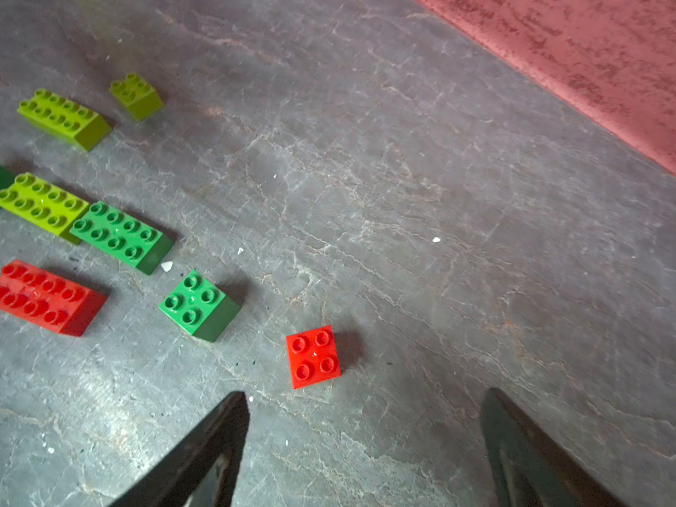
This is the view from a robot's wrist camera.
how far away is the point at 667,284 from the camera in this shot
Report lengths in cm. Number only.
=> 25.8
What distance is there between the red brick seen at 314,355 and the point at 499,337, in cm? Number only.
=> 16.2
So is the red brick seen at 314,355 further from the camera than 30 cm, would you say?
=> no
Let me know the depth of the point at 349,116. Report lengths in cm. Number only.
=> 32.6
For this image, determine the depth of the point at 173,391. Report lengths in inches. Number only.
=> 8.7
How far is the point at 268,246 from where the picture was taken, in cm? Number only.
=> 26.4
